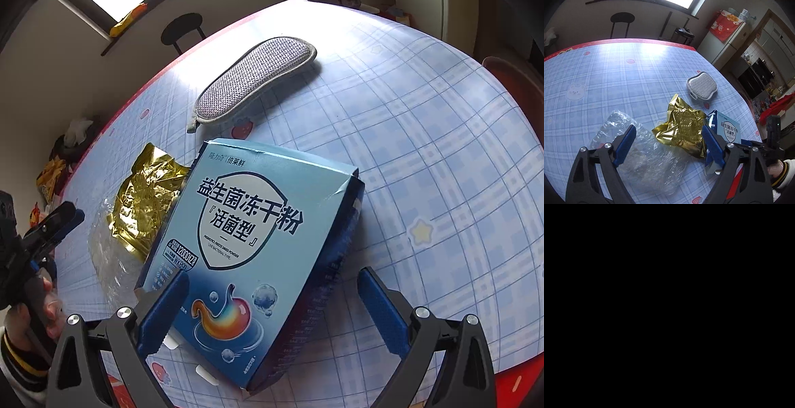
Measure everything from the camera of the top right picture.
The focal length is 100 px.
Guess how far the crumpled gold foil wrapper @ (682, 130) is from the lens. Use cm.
17.1

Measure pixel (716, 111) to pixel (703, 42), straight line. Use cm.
170.4

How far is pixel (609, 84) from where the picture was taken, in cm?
19.8

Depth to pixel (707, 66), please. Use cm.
43.6

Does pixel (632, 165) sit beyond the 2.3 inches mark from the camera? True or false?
true

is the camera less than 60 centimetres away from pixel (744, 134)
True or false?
true

